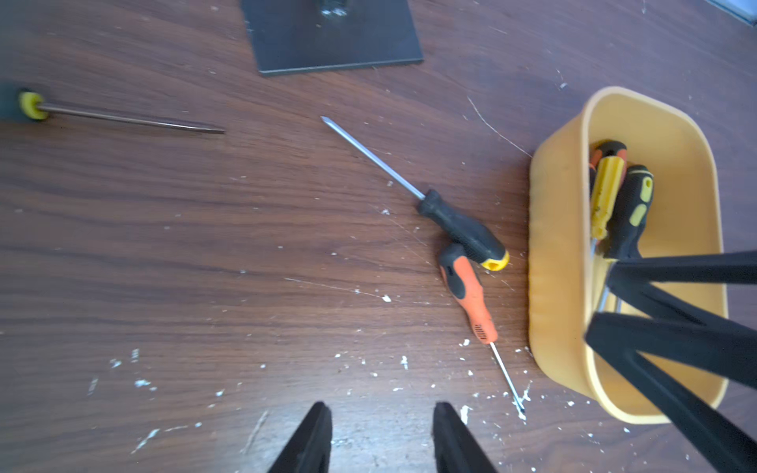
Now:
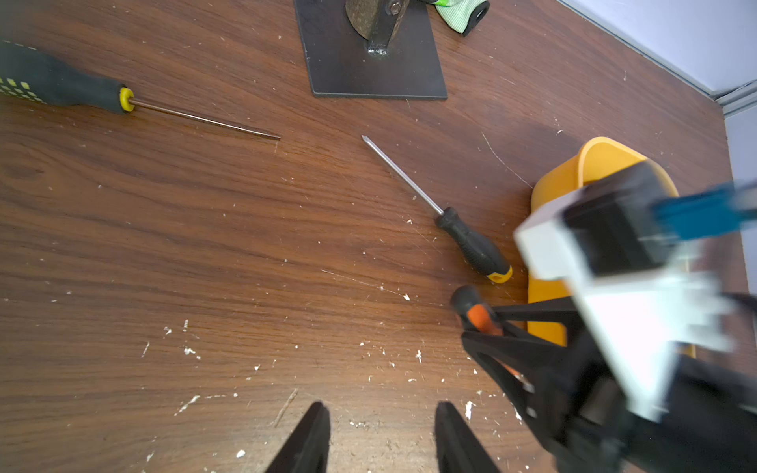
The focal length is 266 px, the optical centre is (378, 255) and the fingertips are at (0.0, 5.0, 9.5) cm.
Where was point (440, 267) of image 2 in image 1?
[424, 260]
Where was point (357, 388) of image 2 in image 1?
[335, 404]
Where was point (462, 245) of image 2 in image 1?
[449, 232]
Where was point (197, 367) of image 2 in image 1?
[153, 399]
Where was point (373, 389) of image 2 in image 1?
[354, 403]
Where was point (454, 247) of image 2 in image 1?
[440, 235]
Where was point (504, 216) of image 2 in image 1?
[497, 194]
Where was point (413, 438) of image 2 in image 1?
[402, 452]
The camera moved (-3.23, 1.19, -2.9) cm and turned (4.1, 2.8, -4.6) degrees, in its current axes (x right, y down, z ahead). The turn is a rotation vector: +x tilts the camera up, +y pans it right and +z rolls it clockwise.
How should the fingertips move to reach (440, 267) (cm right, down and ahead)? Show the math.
Match in image 1: (424, 260)
Lens distortion: small
Corrected for the turn = (424, 260) rotated by (-4.1, -2.8, 4.6) degrees = (410, 282)
Parallax in x = 410 - 440 = -30 px
Pixels from centre = 410 - 378 = 32 px
Depth = (focal length * move right - pixels from centre * move ahead) / parallax = (266 * (-3.23) - 32 * (-2.9)) / (-30) = (-859.18 - (-92.8)) / (-30) = -766.38 / (-30) = 25.5 cm
Right of the camera = (x - centre x) * depth / focal length = (440 - 378) * 25.5 / 266 = 5.9 cm
Down from the camera = (y - centre y) * depth / focal length = (267 - 255) * 25.5 / 266 = 1.2 cm
Offset = (right, down, depth) - fingertips = (5.9, 1.2, 25.5) - (0.0, 5.0, 9.5) = (5.9, -3.8, 16.0) cm
Between the fingers? no
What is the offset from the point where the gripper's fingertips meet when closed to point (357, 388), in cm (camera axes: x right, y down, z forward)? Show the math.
Match in image 1: (335, 404)
Lens distortion: small
Corrected for the turn = (335, 404) rotated by (-4.1, -2.8, 4.6) degrees = (306, 427)
Parallax in x = 306 - 357 = -51 px
Pixels from centre = 306 - 378 = -72 px
Depth = (focal length * move right - pixels from centre * move ahead) / parallax = (266 * (-3.23) - (-72) * (-2.9)) / (-51) = (-859.18 - 208.8) / (-51) = -1067.98 / (-51) = 20.9 cm
Right of the camera: about -1.7 cm
Down from the camera: about 9.8 cm
Offset = (right, down, depth) - fingertips = (-1.7, 9.8, 20.9) - (0.0, 5.0, 9.5) = (-1.7, 4.8, 11.4) cm
Between the fingers? no
